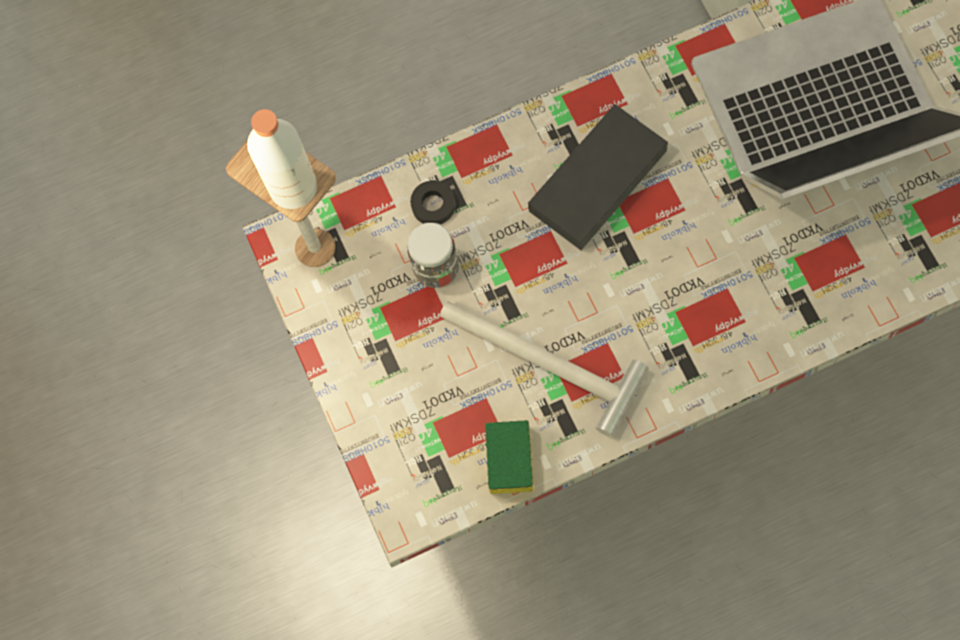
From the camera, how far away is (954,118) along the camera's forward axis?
221.7 centimetres

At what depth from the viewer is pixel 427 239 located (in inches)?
87.40

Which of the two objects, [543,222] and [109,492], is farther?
[109,492]

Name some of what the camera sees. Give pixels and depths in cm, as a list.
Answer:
- hammer [558,366]: 222.6 cm
- laptop [821,99]: 234.0 cm

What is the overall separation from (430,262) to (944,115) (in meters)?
0.752

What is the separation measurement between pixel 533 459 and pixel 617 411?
0.439ft

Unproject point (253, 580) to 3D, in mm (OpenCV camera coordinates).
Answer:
(-418, 481, 2954)

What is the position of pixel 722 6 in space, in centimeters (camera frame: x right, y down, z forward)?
(47.7, -61.6, 314.6)

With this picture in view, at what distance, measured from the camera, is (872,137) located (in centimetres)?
226.4

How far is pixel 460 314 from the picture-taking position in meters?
2.259

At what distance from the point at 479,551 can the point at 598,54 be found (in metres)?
1.039

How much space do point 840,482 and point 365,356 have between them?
108.8cm

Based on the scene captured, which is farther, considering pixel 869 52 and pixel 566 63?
pixel 566 63

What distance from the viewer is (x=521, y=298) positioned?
2287 mm

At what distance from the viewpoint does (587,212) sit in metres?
2.285

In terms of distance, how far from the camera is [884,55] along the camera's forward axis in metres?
2.356

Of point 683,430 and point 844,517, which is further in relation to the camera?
point 844,517

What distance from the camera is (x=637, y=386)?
2215mm
